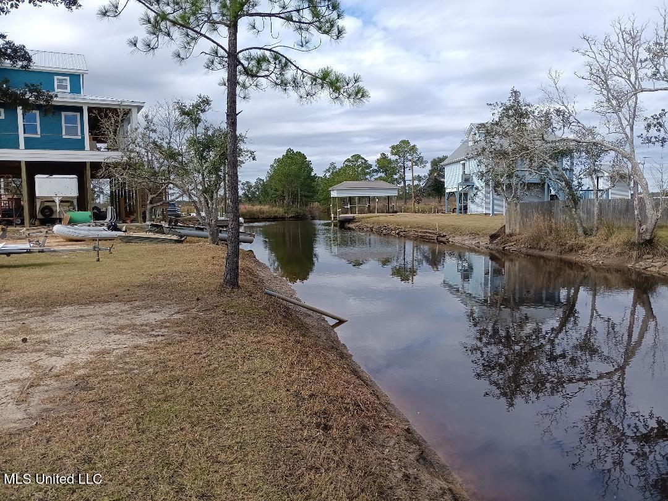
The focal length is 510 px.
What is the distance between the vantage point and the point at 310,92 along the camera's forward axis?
1046 cm

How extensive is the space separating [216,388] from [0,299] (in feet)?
21.9

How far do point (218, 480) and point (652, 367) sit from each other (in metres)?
8.33

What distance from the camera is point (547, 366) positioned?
9.16 metres

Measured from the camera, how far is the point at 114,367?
5.99 m

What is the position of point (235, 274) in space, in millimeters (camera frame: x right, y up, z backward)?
(-2095, -522, -10922)

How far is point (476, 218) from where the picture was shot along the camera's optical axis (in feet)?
136

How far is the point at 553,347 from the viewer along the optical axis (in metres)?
10.2

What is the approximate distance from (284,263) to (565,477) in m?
18.4

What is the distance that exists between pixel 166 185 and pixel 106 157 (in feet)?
16.1

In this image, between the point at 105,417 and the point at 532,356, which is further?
the point at 532,356

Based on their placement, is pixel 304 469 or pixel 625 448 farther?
pixel 625 448

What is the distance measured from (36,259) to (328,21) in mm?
11993

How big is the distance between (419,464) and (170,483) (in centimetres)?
247

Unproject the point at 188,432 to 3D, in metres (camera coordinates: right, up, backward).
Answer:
(-1.25, -1.58, -4.42)

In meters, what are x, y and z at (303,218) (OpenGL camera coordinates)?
(-4.43, 4.60, -73.88)

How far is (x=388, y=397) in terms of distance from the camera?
24.8ft

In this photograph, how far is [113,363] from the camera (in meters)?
6.12

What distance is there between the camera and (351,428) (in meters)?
5.09

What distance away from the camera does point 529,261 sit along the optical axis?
2253 cm

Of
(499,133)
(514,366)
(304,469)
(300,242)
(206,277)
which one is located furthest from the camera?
(300,242)

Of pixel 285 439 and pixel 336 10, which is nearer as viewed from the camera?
pixel 285 439

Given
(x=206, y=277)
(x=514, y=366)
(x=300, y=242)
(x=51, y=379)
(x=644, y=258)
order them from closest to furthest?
(x=51, y=379) < (x=514, y=366) < (x=206, y=277) < (x=644, y=258) < (x=300, y=242)
